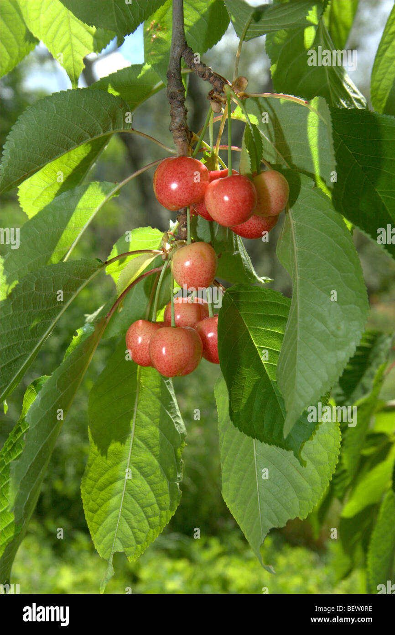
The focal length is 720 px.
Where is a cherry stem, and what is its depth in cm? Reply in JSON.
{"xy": [229, 131], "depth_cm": 28.1}
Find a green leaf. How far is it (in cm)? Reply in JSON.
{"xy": [317, 300], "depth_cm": 27.4}
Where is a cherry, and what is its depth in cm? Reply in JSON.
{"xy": [180, 182], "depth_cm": 28.6}
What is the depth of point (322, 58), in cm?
36.1
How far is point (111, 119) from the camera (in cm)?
33.6
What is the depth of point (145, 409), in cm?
36.2
